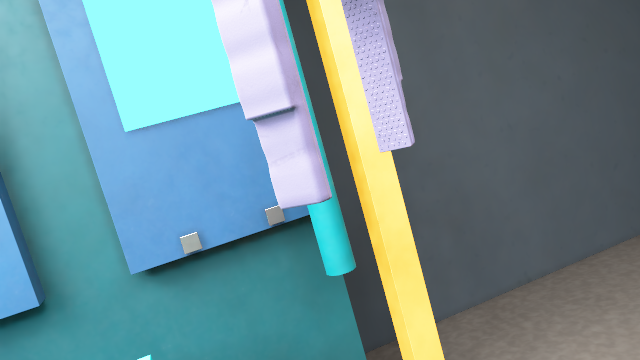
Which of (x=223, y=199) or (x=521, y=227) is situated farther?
(x=521, y=227)

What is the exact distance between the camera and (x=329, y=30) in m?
1.802

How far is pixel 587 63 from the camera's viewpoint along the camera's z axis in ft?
10.161

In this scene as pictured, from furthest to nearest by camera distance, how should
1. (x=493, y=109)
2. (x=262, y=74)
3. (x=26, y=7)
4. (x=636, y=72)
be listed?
(x=636, y=72), (x=493, y=109), (x=26, y=7), (x=262, y=74)

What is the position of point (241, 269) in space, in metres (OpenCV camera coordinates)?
(-0.288, 0.328, 1.901)

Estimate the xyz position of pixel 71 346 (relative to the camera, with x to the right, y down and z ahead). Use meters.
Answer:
(-0.834, 0.559, 1.739)

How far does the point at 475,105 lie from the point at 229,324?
71.29 inches

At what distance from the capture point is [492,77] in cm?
290.3

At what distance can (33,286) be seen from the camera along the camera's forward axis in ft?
5.291

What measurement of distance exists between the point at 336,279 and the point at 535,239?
5.193 feet

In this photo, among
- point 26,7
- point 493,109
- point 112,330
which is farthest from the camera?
point 493,109

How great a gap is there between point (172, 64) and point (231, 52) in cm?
156.4

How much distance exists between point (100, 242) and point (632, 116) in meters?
3.119

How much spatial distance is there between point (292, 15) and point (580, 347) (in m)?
2.020

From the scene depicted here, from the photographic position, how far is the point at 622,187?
3224 millimetres

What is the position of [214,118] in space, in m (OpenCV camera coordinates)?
(-0.356, -0.207, 1.747)

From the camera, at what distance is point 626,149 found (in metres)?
3.219

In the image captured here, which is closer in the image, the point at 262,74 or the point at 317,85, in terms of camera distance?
the point at 262,74

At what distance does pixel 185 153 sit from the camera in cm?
172.4

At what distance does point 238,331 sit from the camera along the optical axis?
75.13 inches

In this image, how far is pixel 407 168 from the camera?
9.092 feet

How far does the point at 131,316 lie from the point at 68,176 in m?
0.522

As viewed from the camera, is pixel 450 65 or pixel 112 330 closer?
pixel 112 330
